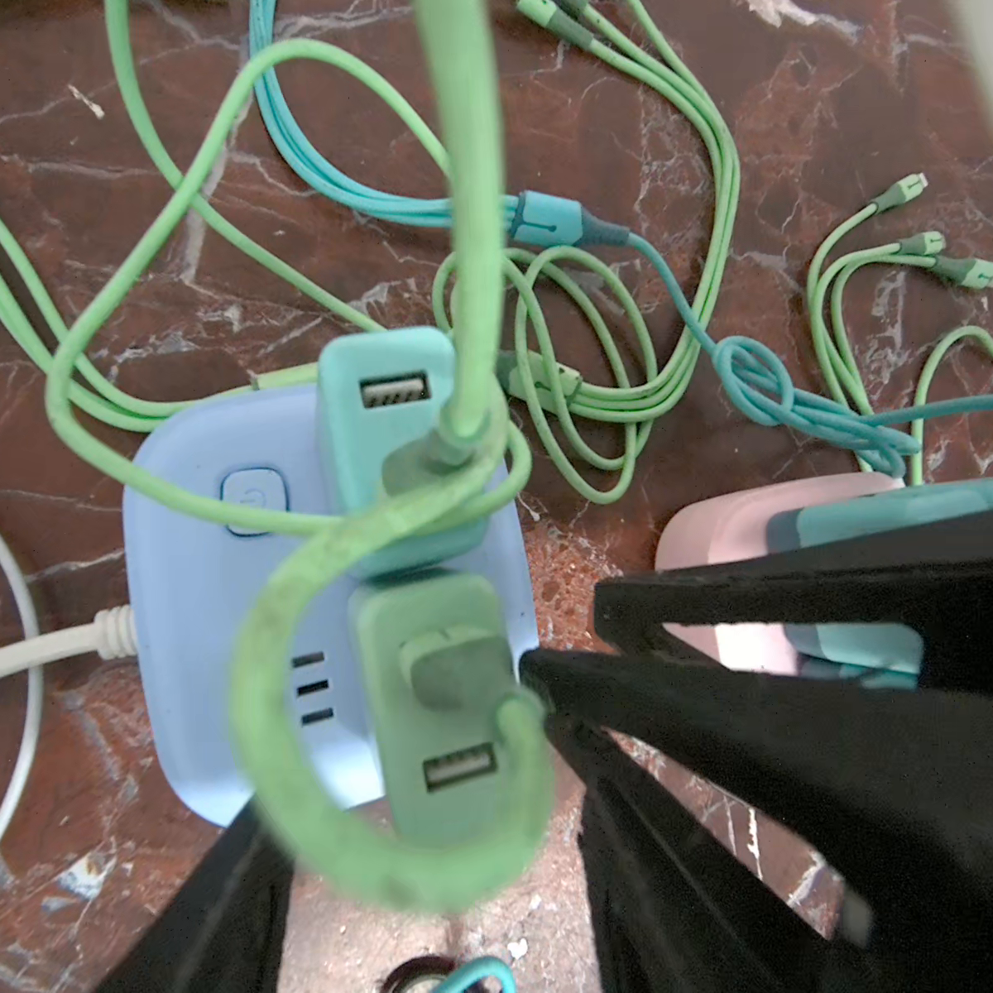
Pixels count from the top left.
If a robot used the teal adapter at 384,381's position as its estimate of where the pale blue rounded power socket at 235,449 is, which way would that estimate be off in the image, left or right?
Right
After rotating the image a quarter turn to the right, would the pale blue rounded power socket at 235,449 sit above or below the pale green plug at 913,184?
Above
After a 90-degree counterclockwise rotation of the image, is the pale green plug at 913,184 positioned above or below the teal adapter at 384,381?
Above
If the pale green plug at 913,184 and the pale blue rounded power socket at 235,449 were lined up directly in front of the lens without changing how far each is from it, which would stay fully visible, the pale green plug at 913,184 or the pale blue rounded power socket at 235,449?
The pale blue rounded power socket
